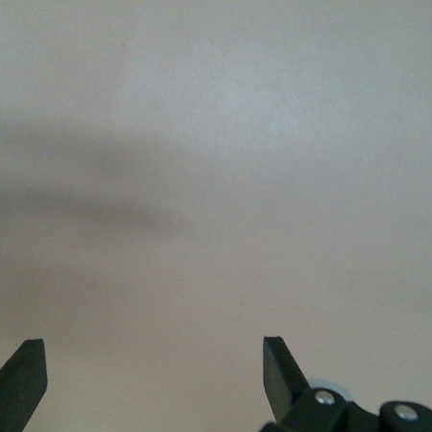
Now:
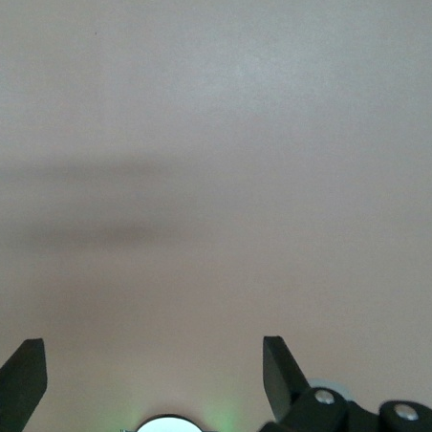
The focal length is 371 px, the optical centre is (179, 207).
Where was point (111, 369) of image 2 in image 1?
[46, 418]
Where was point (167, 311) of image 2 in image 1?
[126, 368]
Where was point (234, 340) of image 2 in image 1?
[193, 414]
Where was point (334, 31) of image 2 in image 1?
[385, 109]
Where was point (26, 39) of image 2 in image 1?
[35, 28]
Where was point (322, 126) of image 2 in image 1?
[346, 208]
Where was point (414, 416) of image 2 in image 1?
on the gripper
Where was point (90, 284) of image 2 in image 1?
[44, 321]
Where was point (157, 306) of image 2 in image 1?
[115, 360]
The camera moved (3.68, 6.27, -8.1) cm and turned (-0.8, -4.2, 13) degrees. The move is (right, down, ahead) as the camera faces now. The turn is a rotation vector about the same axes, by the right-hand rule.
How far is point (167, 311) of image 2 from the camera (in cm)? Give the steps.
Same point in image 1: (126, 368)
Lens distortion: small
Without the rotation = (126, 368) rotated by (0.8, 4.2, -13) degrees = (190, 366)
Shift in y = 366 − 311 = 55 px
Pixels from centre = 366 − 207 = 159 px
Depth = (focal length × move down − pixels from centre × move ahead) / shift = (371 × 6.27 − 159 × (-8.1)) / 55 = (2326.17 − (-1287.9)) / 55 = 3614.07 / 55 = 65.7 cm
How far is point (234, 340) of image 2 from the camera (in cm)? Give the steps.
Same point in image 1: (193, 414)
Lens distortion: small
Without the rotation = (193, 414) rotated by (0.8, 4.2, -13) degrees = (266, 398)
Shift in y = 398 − 340 = 58 px
Pixels from centre = 398 − 207 = 191 px
Depth = (focal length × move down − pixels from centre × move ahead) / shift = (371 × 6.27 − 191 × (-8.1)) / 58 = (2326.17 − (-1547.1)) / 58 = 3873.27 / 58 = 66.8 cm
